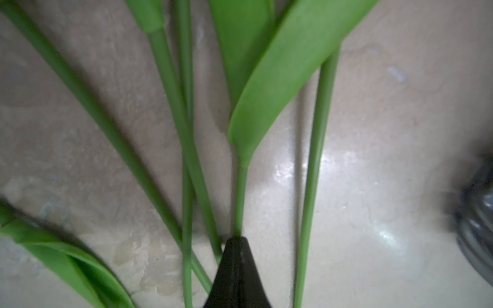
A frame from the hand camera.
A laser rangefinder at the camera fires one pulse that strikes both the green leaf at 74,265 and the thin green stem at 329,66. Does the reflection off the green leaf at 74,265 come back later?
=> yes
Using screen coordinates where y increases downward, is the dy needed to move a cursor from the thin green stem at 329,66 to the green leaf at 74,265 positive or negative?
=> positive
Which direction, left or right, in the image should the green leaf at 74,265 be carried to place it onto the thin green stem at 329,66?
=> right
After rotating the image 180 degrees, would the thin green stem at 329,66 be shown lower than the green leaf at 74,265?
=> yes
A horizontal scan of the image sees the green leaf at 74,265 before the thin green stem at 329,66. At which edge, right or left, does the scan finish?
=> right
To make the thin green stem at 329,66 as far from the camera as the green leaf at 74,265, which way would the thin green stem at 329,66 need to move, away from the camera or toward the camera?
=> away from the camera
